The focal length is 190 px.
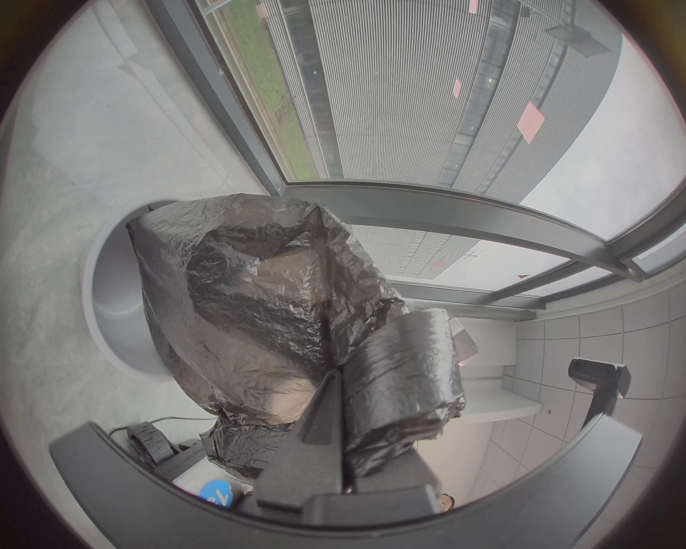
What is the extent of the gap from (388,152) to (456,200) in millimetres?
338

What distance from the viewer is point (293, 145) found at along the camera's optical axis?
565mm

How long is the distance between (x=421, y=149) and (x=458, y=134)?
0.13 metres

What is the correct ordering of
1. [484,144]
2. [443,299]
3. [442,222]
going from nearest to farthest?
[484,144], [442,222], [443,299]

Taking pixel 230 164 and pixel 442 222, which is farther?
pixel 442 222

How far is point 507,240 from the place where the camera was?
61.0 centimetres

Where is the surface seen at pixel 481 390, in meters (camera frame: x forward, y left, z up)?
(2.064, -2.045, -1.691)

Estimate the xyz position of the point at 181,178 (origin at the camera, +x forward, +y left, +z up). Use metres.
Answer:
(0.327, 0.390, 0.236)

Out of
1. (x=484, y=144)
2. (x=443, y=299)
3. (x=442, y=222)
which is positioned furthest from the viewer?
(x=443, y=299)

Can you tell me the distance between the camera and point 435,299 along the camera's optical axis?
2212mm

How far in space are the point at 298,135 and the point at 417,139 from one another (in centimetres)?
38.6

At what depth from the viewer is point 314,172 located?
0.70m

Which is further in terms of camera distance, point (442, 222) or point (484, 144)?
point (442, 222)

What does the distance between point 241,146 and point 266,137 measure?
4.09 inches

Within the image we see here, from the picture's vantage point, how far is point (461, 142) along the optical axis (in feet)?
1.46

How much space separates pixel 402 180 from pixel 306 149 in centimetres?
38.6

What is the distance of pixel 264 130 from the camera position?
19.66 inches

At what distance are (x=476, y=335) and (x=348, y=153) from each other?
2.80 metres

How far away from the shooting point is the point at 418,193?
2.206ft

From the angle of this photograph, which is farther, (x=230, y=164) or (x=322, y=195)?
(x=322, y=195)

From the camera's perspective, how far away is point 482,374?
212.4 cm

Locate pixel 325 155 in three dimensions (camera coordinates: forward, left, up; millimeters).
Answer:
(605, 64, 440)

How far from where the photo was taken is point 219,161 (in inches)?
16.94
